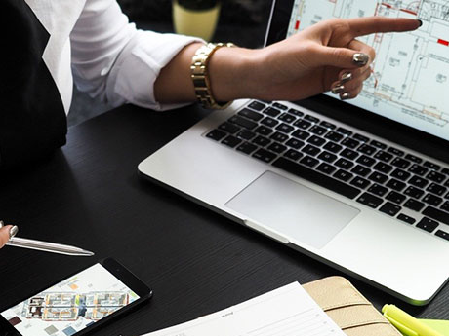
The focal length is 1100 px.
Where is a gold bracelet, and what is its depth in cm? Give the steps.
Pixel: (203, 75)
Edges: (205, 45), (206, 107)
Apparent span = √((206 − 205)² + (107 − 45)²) = 62 px
Real span ≈ 6.4 cm
Depth = focal length × real span / apparent span = 1100 × 6.4 / 62 = 113.5 cm
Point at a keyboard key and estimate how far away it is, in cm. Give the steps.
Pixel: (317, 177)
Edges: (275, 161), (358, 194)
Apparent span = √((358 − 275)² + (194 − 161)²) = 89 px
Real span ≈ 8.4 cm
Depth = focal length × real span / apparent span = 1100 × 8.4 / 89 = 103.8 cm
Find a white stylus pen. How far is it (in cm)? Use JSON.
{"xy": [29, 243], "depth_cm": 92.1}
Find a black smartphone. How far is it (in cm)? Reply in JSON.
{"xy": [68, 309], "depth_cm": 90.3}
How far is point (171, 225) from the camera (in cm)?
99.3
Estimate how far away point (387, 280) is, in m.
0.913
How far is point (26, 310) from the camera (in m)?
0.904
